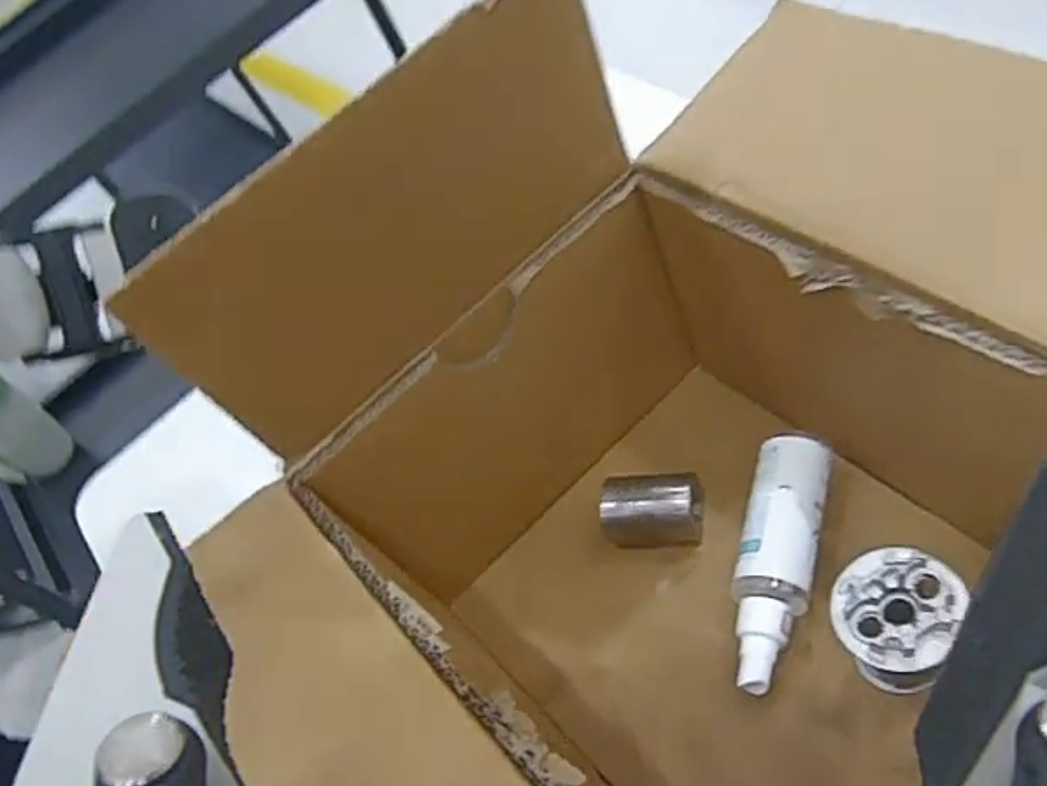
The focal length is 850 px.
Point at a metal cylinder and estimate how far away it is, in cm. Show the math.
Location: (644, 509)
Edges: (598, 510), (702, 510)
Size in pixels = 702 - 598 = 104 px
Actual size ≈ 5.6 cm
Distance from the camera = focal length × actual size / size in pixels = 850 × 5.6 / 104 = 45.8 cm
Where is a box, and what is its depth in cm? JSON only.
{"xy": [925, 253], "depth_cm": 33.8}
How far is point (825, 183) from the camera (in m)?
0.372
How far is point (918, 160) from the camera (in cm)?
35.8
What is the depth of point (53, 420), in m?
0.964
